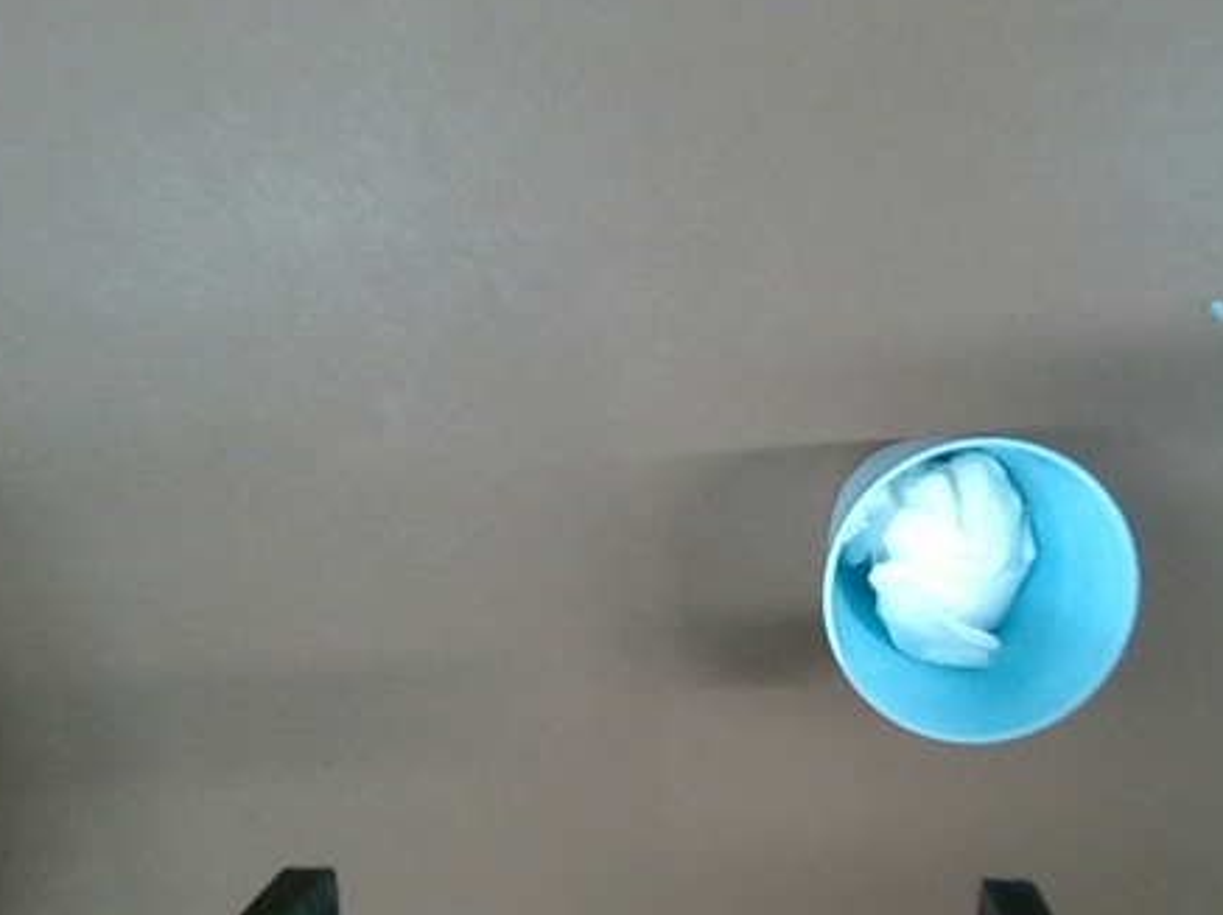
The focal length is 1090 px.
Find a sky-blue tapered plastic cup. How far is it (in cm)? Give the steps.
Location: (1070, 625)
Endpoints: (824, 590), (1137, 590)
Size in the image = 1137 - 824 = 313 px
True size: about 8.5 cm
Distance = focal length * true size / size in the image = 1090 * 8.5 / 313 = 29.6 cm
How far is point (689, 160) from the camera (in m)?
0.323
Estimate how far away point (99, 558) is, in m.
0.349
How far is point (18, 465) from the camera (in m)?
0.343
